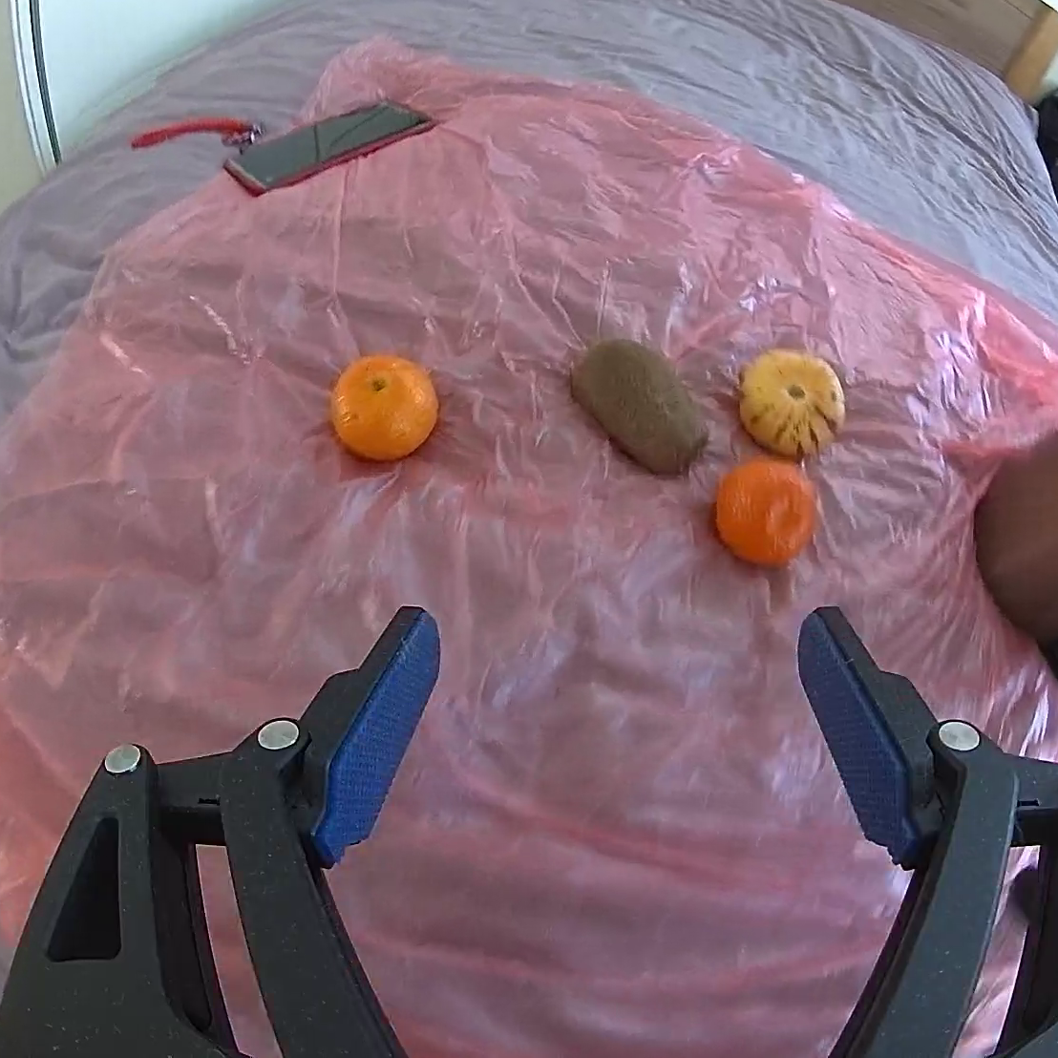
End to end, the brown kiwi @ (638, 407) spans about 7.0 centimeters.
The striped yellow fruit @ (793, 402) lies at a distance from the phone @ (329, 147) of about 36.9 centimeters.
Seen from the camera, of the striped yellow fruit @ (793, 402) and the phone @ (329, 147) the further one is the phone.
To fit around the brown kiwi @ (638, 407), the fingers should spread 4.3 centimeters.
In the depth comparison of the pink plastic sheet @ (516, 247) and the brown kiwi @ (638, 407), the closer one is the brown kiwi.
